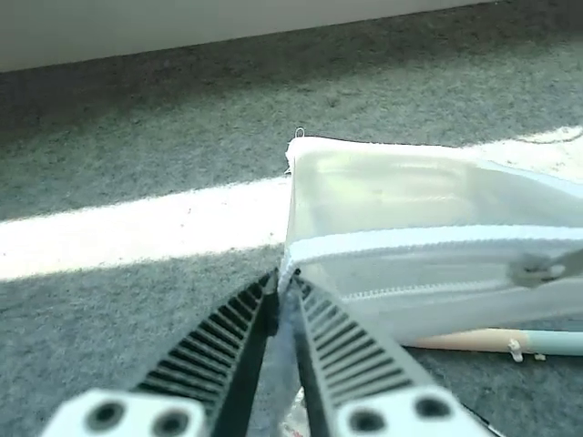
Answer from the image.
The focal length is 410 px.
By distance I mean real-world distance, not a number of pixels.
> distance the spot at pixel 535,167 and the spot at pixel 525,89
104mm
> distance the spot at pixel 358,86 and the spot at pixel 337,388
352mm
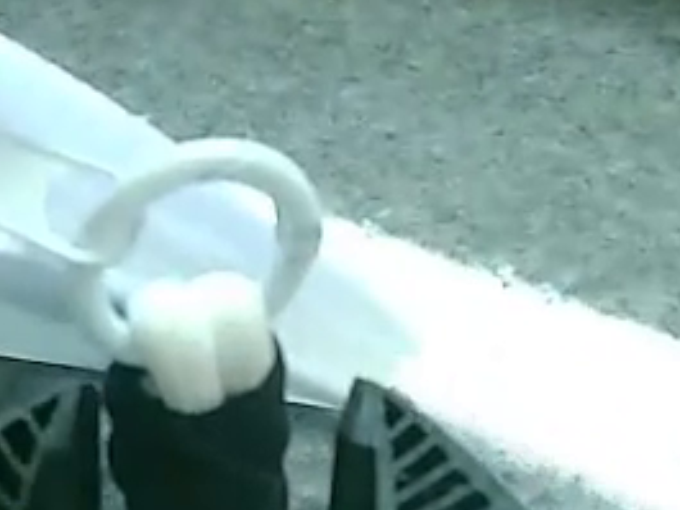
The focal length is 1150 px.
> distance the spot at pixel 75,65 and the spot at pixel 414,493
302mm
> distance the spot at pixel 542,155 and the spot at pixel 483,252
41mm
